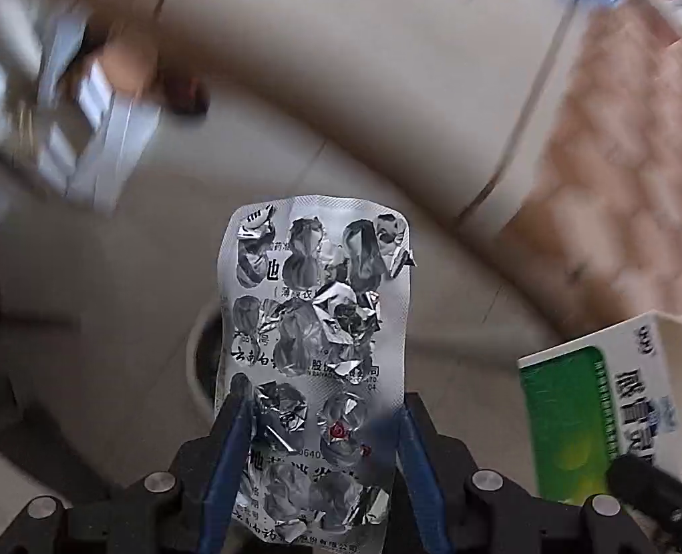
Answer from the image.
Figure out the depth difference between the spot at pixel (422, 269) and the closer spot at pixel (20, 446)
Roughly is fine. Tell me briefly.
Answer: Close to 50cm.
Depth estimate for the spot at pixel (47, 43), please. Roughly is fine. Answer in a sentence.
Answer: The depth is 64cm.
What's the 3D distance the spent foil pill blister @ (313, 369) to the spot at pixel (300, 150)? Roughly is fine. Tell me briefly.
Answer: Best guess: 95cm.
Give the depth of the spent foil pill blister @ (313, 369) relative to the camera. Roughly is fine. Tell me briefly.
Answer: About 12cm from the camera.
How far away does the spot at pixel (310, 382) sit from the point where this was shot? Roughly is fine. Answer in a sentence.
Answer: The camera is 12cm from the spot at pixel (310, 382).
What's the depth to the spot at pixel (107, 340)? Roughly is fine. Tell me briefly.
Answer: 80cm.
